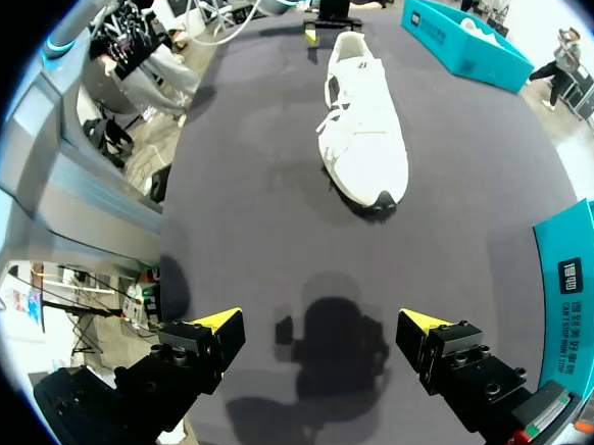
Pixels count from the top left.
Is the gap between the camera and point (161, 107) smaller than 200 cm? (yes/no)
yes
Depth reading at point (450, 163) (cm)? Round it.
~27 cm
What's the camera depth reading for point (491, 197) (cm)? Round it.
~24 cm
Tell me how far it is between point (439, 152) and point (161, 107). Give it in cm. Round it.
~187 cm
